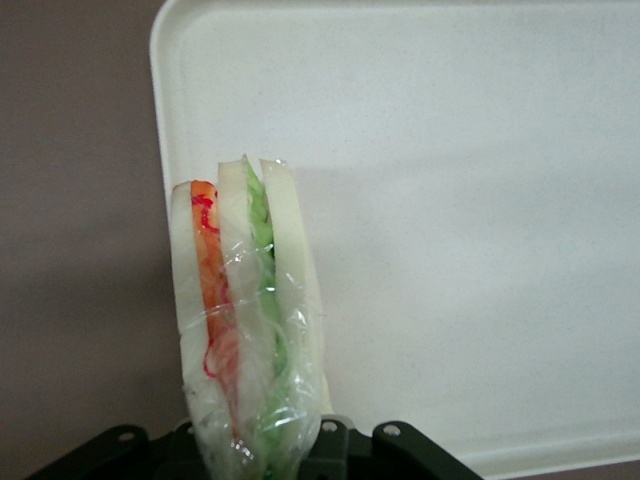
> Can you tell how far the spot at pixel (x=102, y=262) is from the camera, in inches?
7.9 in
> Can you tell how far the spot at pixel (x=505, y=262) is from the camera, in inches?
8.6 in
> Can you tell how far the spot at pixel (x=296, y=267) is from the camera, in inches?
4.8 in
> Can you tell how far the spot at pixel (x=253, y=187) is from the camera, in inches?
5.3 in
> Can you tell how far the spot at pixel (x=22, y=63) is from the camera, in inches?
7.5 in
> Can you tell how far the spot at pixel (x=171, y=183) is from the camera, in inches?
7.7 in
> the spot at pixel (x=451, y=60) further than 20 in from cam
no
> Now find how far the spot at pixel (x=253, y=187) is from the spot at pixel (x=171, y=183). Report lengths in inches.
3.3 in
